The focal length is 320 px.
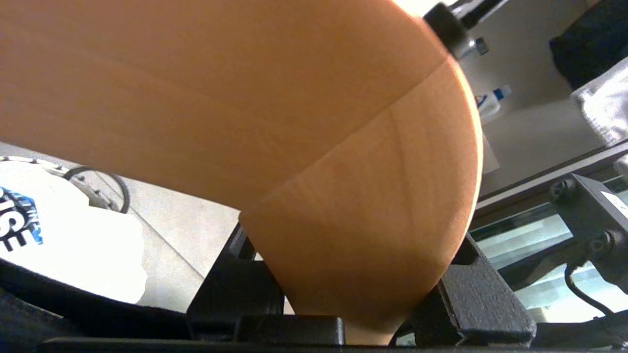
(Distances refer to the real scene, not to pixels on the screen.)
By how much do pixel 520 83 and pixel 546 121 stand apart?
19.0 cm

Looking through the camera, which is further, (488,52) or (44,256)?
(488,52)

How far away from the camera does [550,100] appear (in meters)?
1.291

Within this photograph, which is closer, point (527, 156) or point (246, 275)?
point (246, 275)

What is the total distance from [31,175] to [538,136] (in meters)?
1.593

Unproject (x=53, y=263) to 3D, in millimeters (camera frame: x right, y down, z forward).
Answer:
(-480, 154, 579)

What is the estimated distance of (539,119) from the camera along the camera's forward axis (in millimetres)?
1293

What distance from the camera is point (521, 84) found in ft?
4.372

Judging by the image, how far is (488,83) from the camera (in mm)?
1369

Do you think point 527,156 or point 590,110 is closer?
point 590,110

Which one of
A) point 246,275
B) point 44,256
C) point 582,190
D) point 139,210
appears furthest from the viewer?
point 139,210

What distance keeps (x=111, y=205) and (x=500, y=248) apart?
1310 mm

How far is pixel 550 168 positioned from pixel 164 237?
137.7 cm

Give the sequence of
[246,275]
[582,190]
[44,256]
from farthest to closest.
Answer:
[44,256], [582,190], [246,275]

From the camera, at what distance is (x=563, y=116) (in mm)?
1262

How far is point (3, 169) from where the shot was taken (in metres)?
0.587

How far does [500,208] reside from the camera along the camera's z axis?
48.19 inches

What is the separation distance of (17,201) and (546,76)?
1705 mm

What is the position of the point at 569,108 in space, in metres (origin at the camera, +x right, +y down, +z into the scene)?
(0.979, -0.274, 1.252)

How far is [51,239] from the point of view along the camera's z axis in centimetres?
59.5

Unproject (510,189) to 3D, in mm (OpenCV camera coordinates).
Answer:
(726, 41, 1209)

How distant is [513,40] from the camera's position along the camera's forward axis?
4.444 feet

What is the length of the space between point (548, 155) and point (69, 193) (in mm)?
1536
